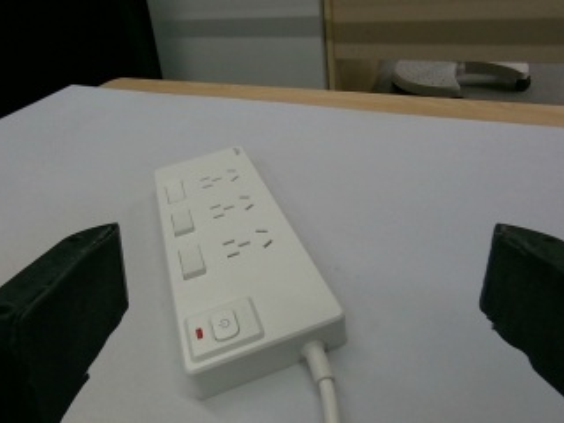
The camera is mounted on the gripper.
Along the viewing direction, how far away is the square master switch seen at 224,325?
19.8 cm
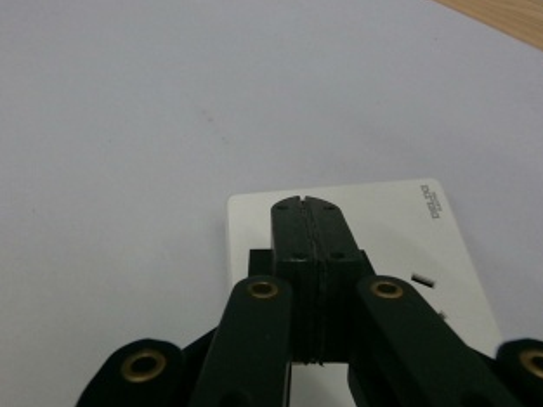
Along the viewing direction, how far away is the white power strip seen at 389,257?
13.2 cm
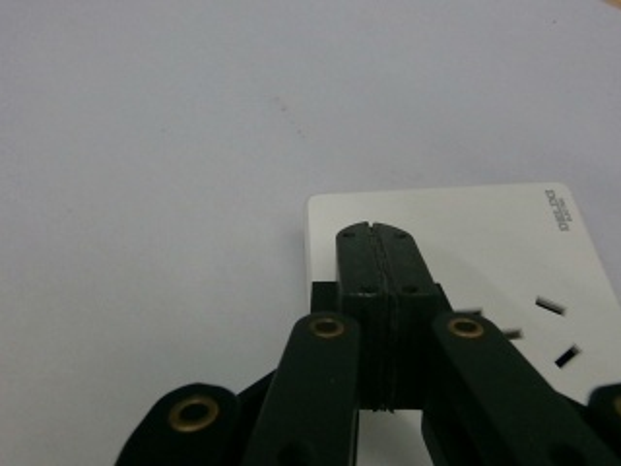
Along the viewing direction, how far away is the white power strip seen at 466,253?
11.9 cm
